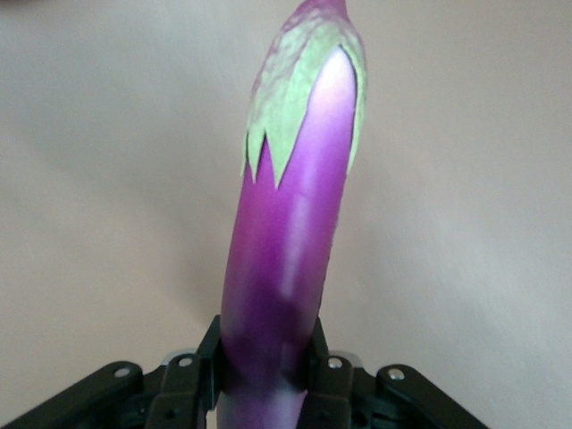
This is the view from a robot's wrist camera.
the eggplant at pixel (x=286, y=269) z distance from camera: 11 cm.
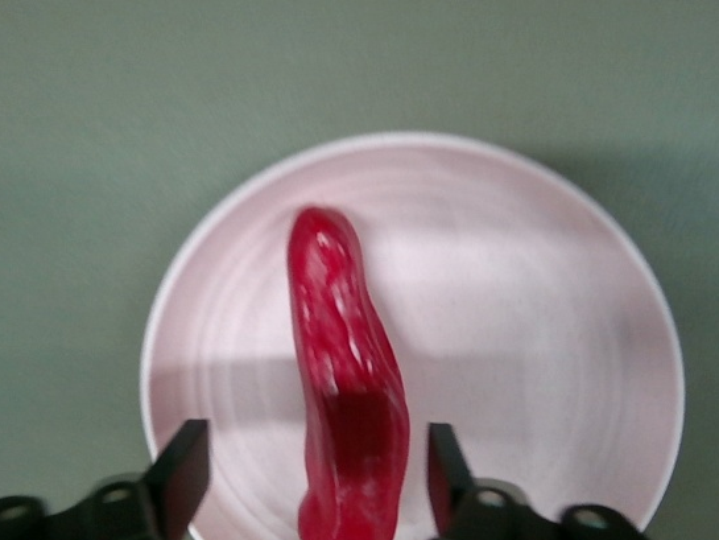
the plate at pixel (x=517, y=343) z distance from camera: 20 cm.
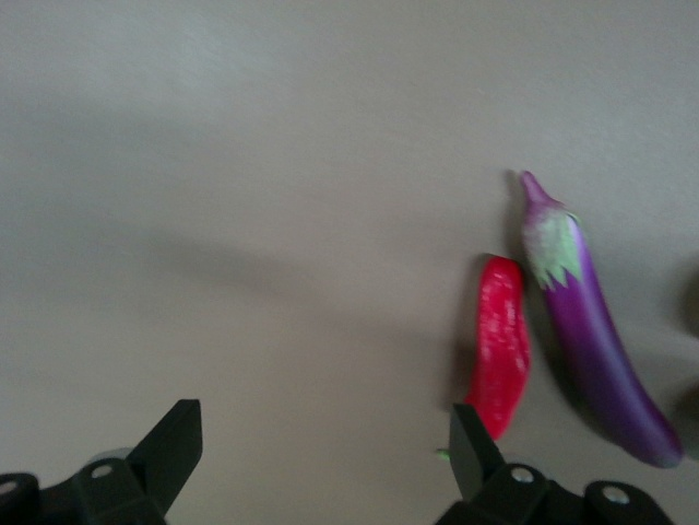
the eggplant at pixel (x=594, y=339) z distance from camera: 28 cm.
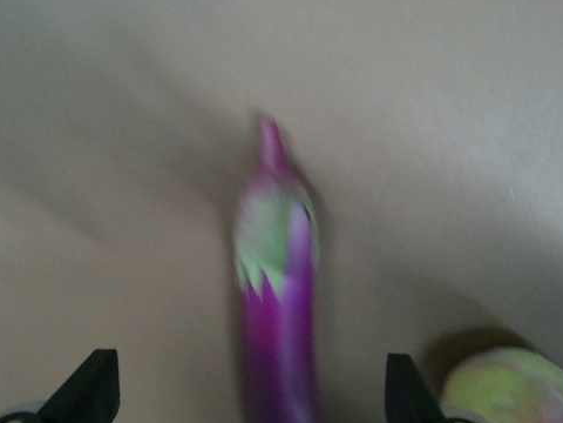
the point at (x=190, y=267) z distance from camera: 24 cm.
